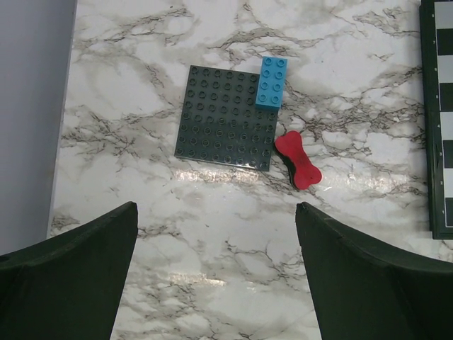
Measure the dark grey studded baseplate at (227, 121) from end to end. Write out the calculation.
Real size ≈ 12.6 cm
Edges: (221, 163), (236, 71)
Size in pixels = sqrt((236 - 221)^2 + (163 - 71)^2) = 93 px
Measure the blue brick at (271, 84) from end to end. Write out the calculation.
Real size ≈ 6.7 cm
Edges: (267, 109), (276, 58)
Size in pixels = sqrt((276 - 267)^2 + (109 - 58)^2) = 52 px
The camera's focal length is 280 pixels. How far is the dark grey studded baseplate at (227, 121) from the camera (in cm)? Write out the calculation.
Distance from the camera = focal length * real size / size in pixels = 280 * 12.6 / 93 = 37.9 cm
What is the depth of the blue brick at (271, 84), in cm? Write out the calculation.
Distance from the camera = focal length * real size / size in pixels = 280 * 6.7 / 52 = 36.1 cm
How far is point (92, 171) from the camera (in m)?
0.386
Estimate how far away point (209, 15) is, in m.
0.392
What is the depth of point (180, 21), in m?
0.394
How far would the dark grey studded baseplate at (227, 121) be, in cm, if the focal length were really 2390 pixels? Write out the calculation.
Distance from the camera = focal length * real size / size in pixels = 2390 * 12.6 / 93 = 323.8 cm
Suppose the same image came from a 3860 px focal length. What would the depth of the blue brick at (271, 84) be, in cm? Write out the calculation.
Distance from the camera = focal length * real size / size in pixels = 3860 * 6.7 / 52 = 497.3 cm
